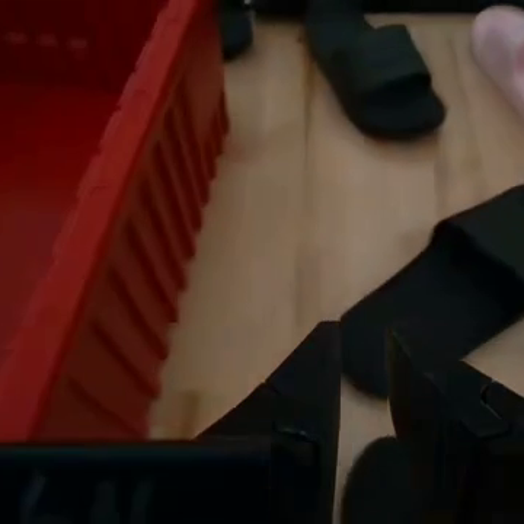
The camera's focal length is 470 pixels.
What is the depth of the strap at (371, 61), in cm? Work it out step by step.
True size ~ 8.8 cm
Edge pixels: (338, 68), (418, 53)
Size in the image = sqrt((418 - 338)**2 + (68 - 53)**2) = 81 px
Distance = focal length * true size / size in the image = 470 * 8.8 / 81 = 51.1 cm
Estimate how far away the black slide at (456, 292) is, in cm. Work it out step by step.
True size ~ 8.8 cm
Edge pixels: (428, 247), (487, 339)
Size in the image = sqrt((487 - 428)**2 + (339 - 247)**2) = 109 px
Distance = focal length * true size / size in the image = 470 * 8.8 / 109 = 37.9 cm
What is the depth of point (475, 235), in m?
0.363
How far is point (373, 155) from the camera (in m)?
0.489
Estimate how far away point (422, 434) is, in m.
0.080
